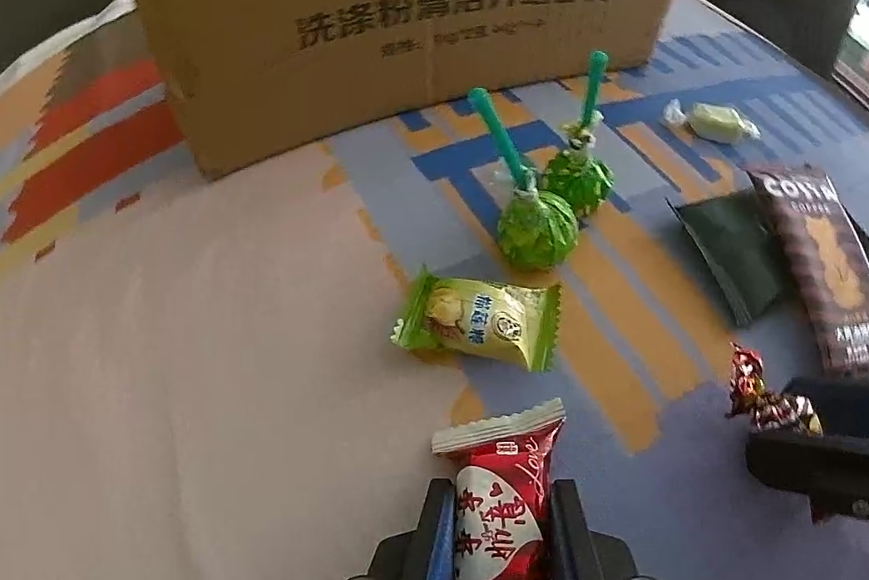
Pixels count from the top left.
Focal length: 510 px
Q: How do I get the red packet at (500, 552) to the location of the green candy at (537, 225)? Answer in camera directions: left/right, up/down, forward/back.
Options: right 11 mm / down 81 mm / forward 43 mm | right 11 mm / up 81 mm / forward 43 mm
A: right 11 mm / up 81 mm / forward 43 mm
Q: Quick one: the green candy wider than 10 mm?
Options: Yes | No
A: Yes
